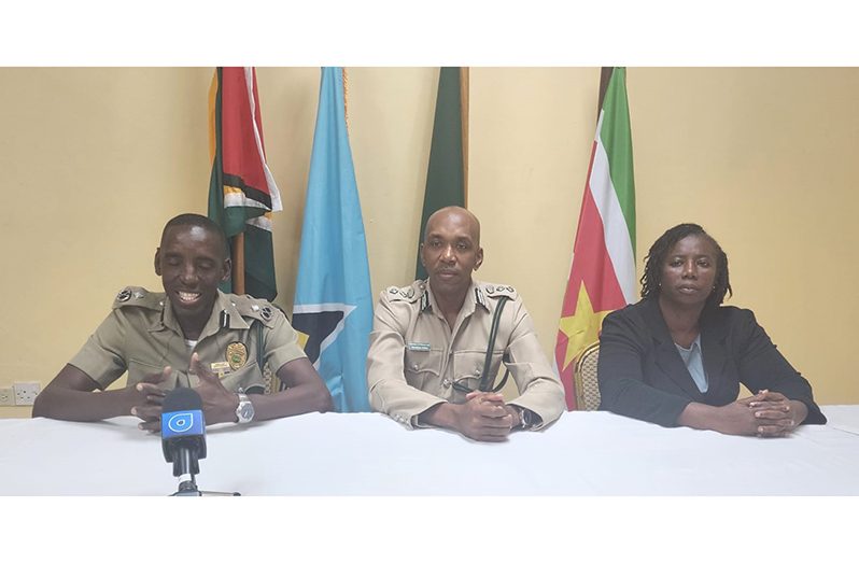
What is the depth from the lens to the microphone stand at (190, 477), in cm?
109.4
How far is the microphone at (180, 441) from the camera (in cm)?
108.7
